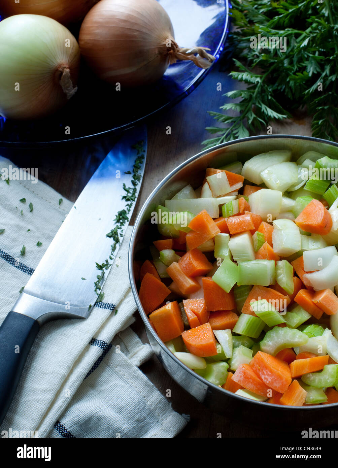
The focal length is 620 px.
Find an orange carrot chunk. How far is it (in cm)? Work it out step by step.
Pixel: (152, 292)
Endpoints: (149, 313), (153, 275)
Apparent span = sqrt((153 - 149)^2 + (313 - 275)^2) = 38 px
Actual span ≈ 3.2 cm
Depth = focal length * actual span / apparent span = 620 * 3.2 / 38 = 52.2 cm
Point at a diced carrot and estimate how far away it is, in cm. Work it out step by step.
Pixel: (267, 296)
Endpoints: (245, 300), (289, 298)
Apparent span = sqrt((289 - 245)^2 + (300 - 298)^2) = 44 px
Actual span ≈ 3.6 cm
Depth = focal length * actual span / apparent span = 620 * 3.6 / 44 = 50.7 cm
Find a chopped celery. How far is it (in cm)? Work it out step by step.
Pixel: (282, 339)
Endpoints: (261, 344), (306, 335)
Apparent span = sqrt((306 - 261)^2 + (344 - 335)^2) = 46 px
Actual span ≈ 3.7 cm
Depth = focal length * actual span / apparent span = 620 * 3.7 / 46 = 49.9 cm
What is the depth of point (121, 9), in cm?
59.7
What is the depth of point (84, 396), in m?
0.551
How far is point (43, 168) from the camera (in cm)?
64.4
